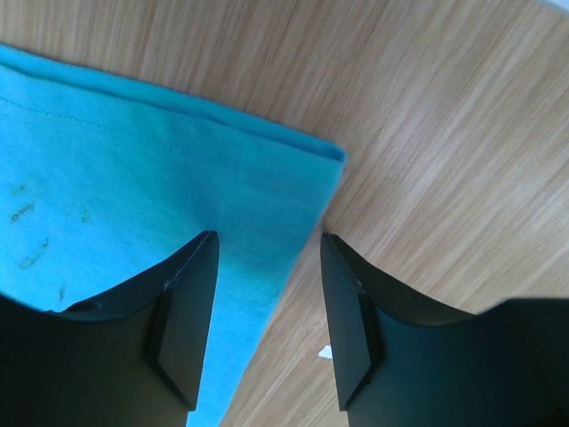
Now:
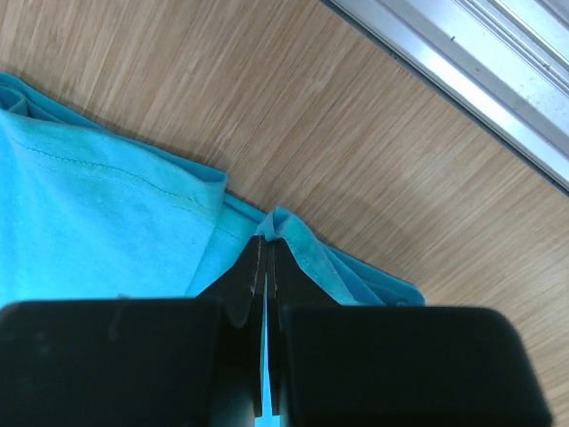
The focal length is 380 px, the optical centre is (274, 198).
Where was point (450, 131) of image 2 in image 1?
out of view
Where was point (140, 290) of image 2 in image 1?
out of view
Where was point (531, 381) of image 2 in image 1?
on the gripper
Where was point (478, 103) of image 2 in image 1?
out of view
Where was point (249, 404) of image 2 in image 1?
on the gripper
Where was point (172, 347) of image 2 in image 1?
on the gripper
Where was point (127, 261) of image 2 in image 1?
out of view
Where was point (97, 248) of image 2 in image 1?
out of view
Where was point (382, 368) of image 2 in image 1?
on the gripper
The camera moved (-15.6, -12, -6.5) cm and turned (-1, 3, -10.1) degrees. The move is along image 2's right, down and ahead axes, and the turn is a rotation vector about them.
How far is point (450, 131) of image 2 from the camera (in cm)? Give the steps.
Same point in image 1: out of view, so can't triangulate
Depth ~ 14.2 cm
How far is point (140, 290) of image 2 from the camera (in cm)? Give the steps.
Same point in image 1: out of view, so can't triangulate
Depth ~ 19.3 cm
